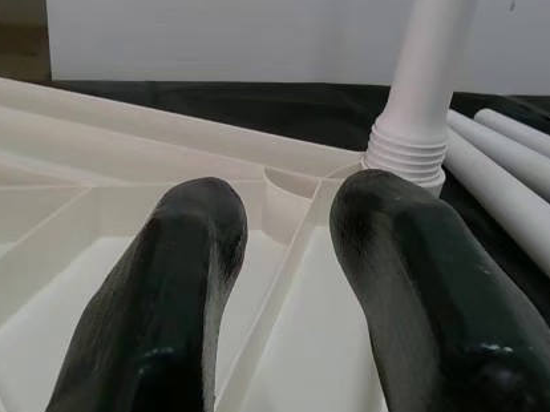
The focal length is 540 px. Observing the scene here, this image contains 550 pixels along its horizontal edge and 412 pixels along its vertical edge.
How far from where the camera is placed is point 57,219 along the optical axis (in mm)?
220

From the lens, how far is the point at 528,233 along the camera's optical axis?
0.31 meters

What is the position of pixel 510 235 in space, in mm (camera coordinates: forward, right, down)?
(333, 143, 18)

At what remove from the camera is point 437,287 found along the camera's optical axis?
0.211 ft

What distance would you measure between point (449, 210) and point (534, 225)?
262 millimetres

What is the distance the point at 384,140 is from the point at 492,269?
214mm

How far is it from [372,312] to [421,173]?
0.681ft

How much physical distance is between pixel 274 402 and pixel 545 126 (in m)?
0.45

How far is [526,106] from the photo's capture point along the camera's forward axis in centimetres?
56.2

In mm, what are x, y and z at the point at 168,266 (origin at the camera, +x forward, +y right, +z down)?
(66, -13, 7)

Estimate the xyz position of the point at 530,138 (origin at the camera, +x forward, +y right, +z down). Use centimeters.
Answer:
(42.6, 20.0, -5.3)

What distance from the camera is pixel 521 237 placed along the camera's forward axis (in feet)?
1.04

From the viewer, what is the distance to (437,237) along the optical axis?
0.07 m

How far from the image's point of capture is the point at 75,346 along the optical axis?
0.211 ft

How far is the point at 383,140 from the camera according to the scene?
27.6 cm

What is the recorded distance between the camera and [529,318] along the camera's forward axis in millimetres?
64
